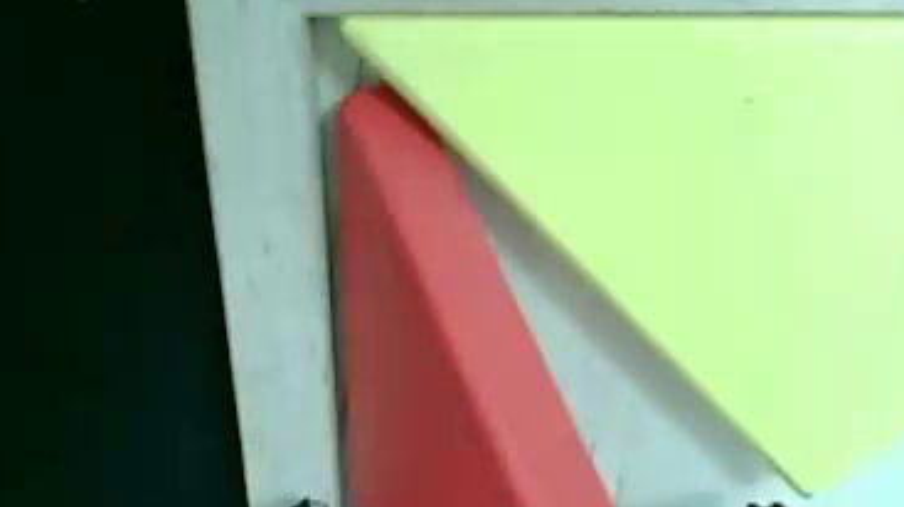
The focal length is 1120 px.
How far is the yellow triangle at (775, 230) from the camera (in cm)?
11.6
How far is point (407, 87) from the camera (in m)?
0.105
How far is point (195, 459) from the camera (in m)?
0.133
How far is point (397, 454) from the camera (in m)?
0.119
